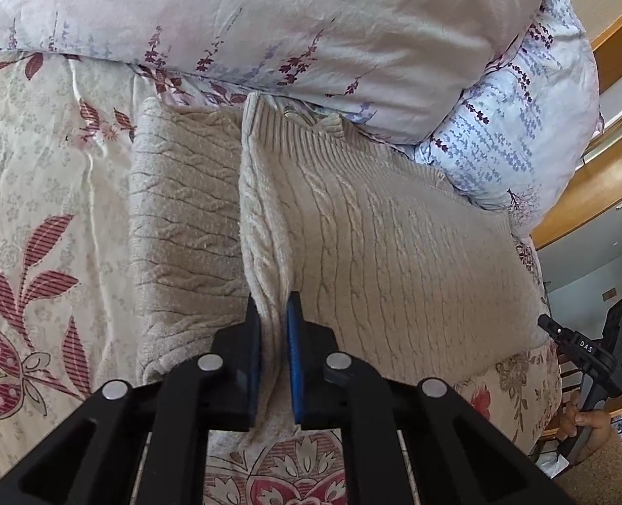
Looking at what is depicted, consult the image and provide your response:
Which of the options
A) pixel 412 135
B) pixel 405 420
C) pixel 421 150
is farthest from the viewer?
pixel 421 150

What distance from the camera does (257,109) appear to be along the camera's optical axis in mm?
203

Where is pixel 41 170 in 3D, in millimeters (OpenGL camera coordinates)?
(-149, 43, -119)

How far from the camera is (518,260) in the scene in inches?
14.02

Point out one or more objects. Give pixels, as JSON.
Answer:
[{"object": "cream cable-knit sweater", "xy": [378, 240]}]

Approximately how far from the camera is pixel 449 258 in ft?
0.825

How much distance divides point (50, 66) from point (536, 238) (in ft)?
6.379

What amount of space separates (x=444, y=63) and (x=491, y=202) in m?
0.267

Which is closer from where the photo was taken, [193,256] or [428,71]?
[193,256]

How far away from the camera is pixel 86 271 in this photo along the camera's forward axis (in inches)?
4.88

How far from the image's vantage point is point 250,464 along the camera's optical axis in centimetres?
13.5

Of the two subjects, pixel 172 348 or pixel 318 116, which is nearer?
pixel 172 348

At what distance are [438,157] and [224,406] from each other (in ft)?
1.248

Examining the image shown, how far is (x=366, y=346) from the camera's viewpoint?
17.2cm

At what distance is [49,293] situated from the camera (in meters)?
0.109

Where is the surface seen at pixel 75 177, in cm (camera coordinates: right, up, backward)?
(-12.9, 3.9, -13.2)

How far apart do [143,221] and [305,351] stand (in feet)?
0.334

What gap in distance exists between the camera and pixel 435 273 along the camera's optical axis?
23.2 centimetres
